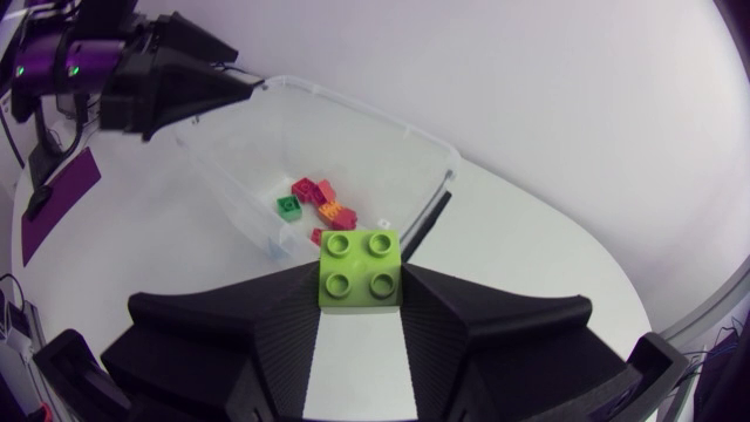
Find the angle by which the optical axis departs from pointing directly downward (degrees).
40
